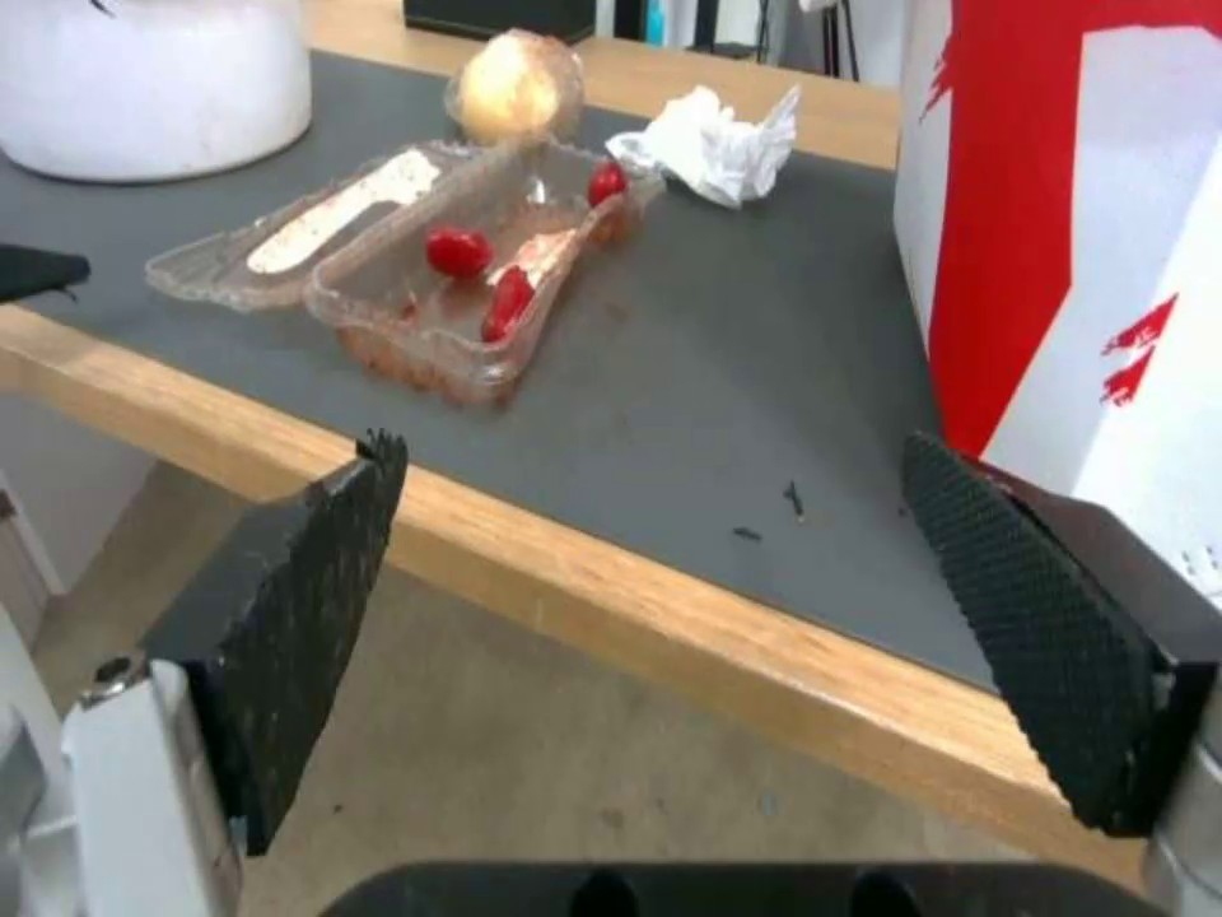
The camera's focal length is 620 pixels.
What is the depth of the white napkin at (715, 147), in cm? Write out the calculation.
Physical span ≈ 13.7 cm
Edge pixels: (607, 147), (792, 147)
Span in the image = 792 − 607 = 185 px
Depth = focal length × physical span / span in the image = 620 × 13.7 / 185 = 45.9 cm
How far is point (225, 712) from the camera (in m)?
0.074
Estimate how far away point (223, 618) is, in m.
0.079
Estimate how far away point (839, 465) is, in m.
0.264
